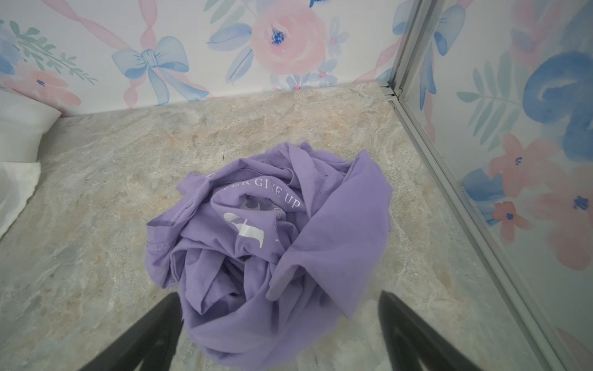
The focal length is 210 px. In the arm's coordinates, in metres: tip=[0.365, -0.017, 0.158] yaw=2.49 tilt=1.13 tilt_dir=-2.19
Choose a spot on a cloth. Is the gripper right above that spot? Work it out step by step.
Cloth: at (272, 240)
Spot straight below the gripper: (287, 327)
Offset right in the image ≈ -0.010 m
Offset up in the image ≈ 0.060 m
Image right, in the arm's axes = (cos(yaw), sin(yaw)) = (cos(2.49), sin(2.49)) = (-0.795, 0.606)
Image up, in the arm's axes = (-sin(yaw), cos(yaw)) = (-0.606, -0.795)
Move = offset right × image right + offset up × image up = -0.010 × (-0.795, 0.606) + 0.060 × (-0.606, -0.795) = (-0.028, -0.054) m
Target = tip + move = (0.365, -0.017) + (-0.028, -0.054) = (0.337, -0.071) m
Length of the move = √((-0.028)² + (-0.054)²) = 0.061 m
Lined up (within 0.02 m)? 0.061 ≥ 0.02, so no
